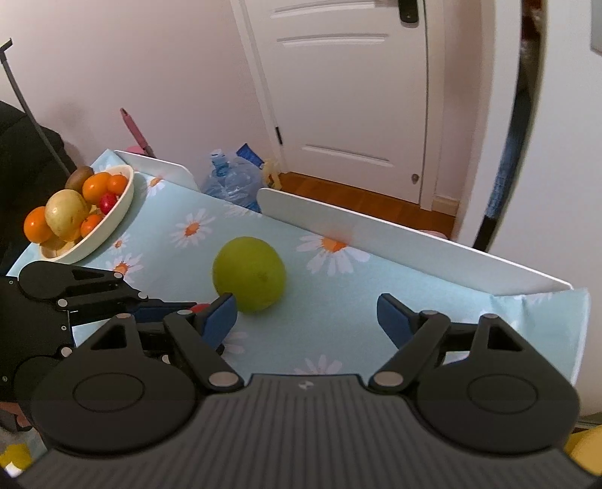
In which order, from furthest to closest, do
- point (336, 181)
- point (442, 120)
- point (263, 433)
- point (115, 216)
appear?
point (336, 181)
point (442, 120)
point (115, 216)
point (263, 433)

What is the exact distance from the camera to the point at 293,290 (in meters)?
0.211

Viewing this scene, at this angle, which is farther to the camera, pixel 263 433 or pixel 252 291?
pixel 252 291

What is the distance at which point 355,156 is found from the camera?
4.170ft

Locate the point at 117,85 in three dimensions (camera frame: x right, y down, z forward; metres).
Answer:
(-0.641, -0.499, 0.707)

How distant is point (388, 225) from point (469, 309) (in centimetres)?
8.6

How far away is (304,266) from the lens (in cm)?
22.3

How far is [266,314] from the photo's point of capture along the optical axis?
202 mm

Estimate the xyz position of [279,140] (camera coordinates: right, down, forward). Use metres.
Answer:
(-0.133, -0.492, 1.468)

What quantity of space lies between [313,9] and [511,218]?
41.31 inches

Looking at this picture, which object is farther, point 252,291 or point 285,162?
point 285,162

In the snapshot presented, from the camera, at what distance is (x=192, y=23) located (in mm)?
831

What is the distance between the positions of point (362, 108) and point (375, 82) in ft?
0.458

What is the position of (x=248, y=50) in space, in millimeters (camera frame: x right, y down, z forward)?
(-263, -844, 1100)

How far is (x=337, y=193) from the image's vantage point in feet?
4.670

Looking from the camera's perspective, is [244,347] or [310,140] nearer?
[244,347]

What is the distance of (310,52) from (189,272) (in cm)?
107.4

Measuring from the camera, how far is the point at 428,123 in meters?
0.937

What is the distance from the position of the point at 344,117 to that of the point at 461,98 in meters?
0.515

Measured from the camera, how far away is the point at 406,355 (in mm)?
65

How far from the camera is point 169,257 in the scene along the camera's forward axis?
261mm

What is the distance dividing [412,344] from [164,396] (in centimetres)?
6.5

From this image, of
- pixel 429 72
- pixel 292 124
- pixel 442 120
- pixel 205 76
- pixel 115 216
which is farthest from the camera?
pixel 292 124
